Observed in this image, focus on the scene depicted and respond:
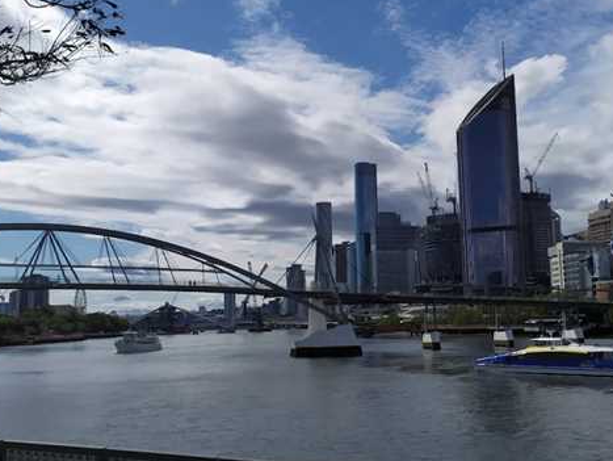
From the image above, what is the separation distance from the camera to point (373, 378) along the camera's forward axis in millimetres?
68139

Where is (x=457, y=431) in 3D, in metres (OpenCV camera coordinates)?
(7.11, 9.40, 35.44)

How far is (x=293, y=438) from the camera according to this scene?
113 feet

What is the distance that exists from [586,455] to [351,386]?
107ft

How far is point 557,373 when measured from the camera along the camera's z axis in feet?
224

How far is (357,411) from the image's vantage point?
4369cm

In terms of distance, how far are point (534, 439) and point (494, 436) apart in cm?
180

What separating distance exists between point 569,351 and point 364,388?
21720 mm

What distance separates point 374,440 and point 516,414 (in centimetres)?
1216

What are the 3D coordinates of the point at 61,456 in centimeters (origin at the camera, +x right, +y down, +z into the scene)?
(-354, 326, 1121)

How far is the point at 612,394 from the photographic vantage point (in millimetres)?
50857

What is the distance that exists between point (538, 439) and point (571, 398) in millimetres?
17795

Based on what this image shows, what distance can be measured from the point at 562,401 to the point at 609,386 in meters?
10.8

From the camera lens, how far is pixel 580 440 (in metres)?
32.3

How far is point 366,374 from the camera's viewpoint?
7349 cm

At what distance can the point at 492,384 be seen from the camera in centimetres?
5994

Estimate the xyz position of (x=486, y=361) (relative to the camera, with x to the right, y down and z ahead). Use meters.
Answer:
(17.74, 12.88, 73.96)

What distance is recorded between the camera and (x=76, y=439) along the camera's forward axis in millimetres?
35908
